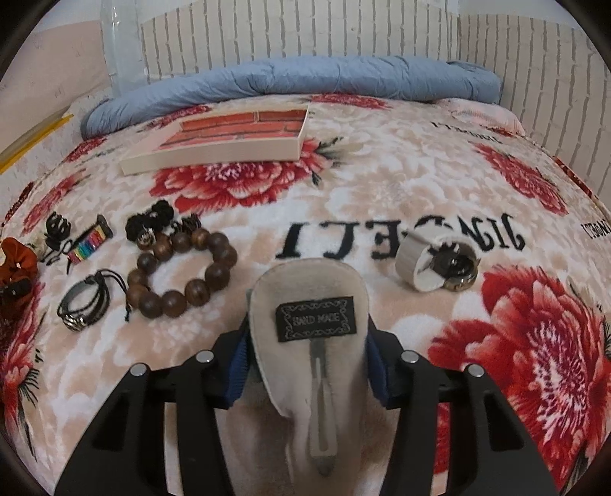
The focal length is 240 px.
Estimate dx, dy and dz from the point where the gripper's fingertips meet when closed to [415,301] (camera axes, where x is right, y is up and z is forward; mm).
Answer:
(75, 1, 19)

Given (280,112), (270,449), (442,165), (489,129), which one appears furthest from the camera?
(489,129)

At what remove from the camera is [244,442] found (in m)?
0.09

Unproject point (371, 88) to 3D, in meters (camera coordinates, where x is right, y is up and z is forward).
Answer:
(0.243, 0.603, 0.700)

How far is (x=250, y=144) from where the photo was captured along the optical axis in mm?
290

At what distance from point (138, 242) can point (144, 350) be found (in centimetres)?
12.2

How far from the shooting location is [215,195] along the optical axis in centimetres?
25.8

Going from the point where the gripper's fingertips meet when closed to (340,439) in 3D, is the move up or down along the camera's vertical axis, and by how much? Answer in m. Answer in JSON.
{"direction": "down", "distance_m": 0.044}

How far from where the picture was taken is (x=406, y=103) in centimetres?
68.9

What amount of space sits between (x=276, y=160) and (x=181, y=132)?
0.35 metres

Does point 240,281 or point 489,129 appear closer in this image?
point 240,281

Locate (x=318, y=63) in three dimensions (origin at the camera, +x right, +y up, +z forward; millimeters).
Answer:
(48, 728, 706)

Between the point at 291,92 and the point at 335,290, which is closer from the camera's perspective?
the point at 335,290

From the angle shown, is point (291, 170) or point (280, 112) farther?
point (280, 112)

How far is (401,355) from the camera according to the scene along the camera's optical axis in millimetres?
76

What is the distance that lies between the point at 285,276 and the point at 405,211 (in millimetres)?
179

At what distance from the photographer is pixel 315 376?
8.5 cm

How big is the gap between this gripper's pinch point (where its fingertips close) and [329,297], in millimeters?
39

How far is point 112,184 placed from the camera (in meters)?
0.30

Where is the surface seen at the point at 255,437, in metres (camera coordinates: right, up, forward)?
(-0.026, -0.095, 0.089)

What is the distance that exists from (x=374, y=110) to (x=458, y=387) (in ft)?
2.09

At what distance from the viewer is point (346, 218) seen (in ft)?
0.73

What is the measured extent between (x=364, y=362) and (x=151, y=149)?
53.3cm

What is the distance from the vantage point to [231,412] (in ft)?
0.32

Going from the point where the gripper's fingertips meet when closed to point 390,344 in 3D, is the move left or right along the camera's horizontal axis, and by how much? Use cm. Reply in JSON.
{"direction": "right", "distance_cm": 3.3}

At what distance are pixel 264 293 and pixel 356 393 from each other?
0.06 m

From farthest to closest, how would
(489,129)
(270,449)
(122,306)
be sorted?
(489,129)
(122,306)
(270,449)
